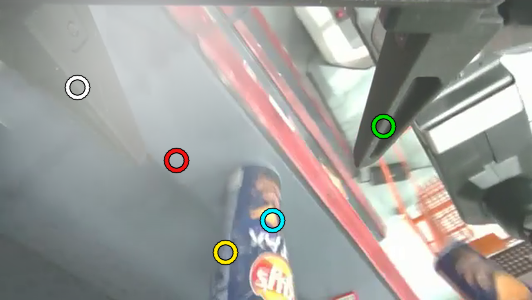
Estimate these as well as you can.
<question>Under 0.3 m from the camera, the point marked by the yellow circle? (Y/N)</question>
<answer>Y.</answer>
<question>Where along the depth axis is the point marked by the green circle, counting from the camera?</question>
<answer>Approximately 0.093 m.</answer>
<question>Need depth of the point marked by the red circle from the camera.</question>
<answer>0.355 m.</answer>
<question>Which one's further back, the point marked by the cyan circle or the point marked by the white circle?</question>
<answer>The point marked by the cyan circle, by depth.</answer>
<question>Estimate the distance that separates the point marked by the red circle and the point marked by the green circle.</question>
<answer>That's roughly 0.304 m.</answer>
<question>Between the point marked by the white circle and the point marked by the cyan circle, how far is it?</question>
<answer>Around 0.209 m, point to point.</answer>
